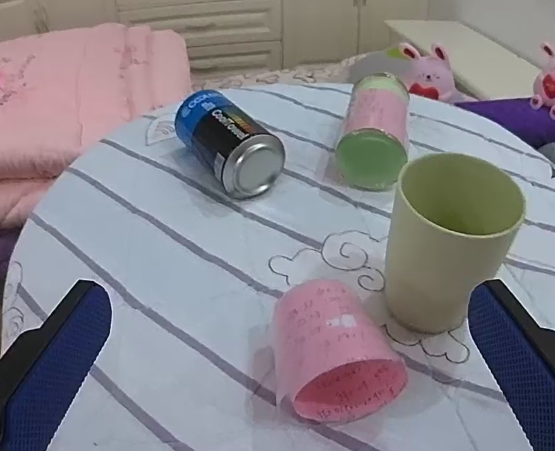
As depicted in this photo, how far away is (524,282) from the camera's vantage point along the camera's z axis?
30.1cm

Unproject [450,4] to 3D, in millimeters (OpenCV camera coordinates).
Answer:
(841, -1035, 1771)

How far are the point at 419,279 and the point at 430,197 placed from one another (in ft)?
0.20

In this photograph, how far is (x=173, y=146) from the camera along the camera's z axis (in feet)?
1.50

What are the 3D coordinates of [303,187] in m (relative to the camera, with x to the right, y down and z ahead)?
(0.024, -0.035, 0.404)

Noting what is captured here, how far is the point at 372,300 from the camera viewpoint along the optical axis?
11.92 inches

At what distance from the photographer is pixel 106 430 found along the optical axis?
0.22 m

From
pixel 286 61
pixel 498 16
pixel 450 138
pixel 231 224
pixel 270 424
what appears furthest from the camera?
pixel 286 61

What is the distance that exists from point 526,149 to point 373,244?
26.3 cm

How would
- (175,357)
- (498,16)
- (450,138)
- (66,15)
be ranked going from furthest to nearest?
1. (66,15)
2. (498,16)
3. (450,138)
4. (175,357)

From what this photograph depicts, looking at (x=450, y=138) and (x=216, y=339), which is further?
(x=450, y=138)

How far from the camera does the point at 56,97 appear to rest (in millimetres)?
951

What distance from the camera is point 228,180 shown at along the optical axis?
0.37m

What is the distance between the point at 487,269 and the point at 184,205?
0.855 ft

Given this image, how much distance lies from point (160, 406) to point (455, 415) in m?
0.17

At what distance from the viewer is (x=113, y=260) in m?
0.33

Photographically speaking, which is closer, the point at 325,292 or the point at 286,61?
the point at 325,292

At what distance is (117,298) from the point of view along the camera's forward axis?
0.30 metres

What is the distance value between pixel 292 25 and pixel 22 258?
1.94 m

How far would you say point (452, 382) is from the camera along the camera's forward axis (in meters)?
0.25

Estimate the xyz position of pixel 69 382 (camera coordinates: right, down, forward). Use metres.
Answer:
(-0.048, 0.038, 0.089)

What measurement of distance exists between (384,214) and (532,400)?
304 mm
